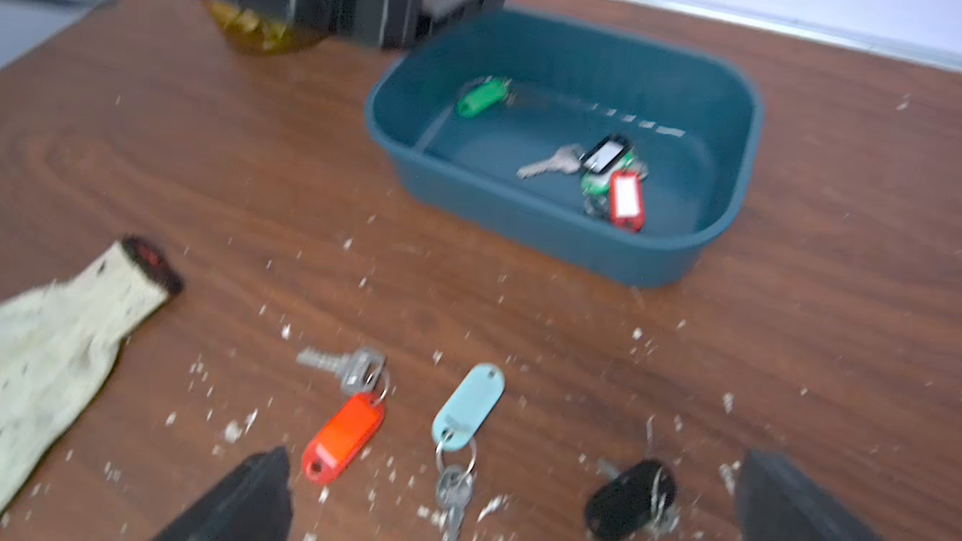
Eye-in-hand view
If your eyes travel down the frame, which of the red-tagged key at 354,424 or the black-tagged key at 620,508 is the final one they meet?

the black-tagged key

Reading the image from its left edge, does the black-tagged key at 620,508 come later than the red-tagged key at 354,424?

yes

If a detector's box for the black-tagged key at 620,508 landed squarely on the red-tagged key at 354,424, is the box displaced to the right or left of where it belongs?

left

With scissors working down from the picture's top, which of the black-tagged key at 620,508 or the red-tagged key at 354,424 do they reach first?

the red-tagged key

